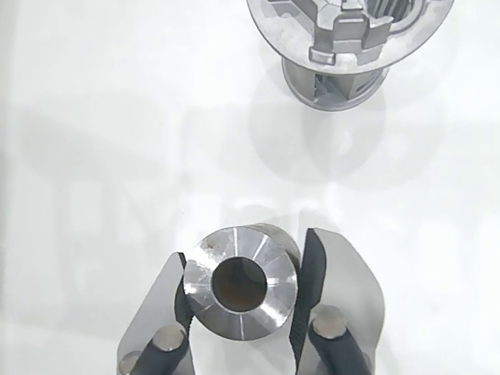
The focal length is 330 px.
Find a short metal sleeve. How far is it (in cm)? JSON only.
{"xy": [240, 287], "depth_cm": 11.1}
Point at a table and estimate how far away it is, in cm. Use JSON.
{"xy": [72, 87], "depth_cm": 15.7}
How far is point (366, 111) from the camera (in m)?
0.140
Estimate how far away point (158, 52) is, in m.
0.149
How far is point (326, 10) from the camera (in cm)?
7.6
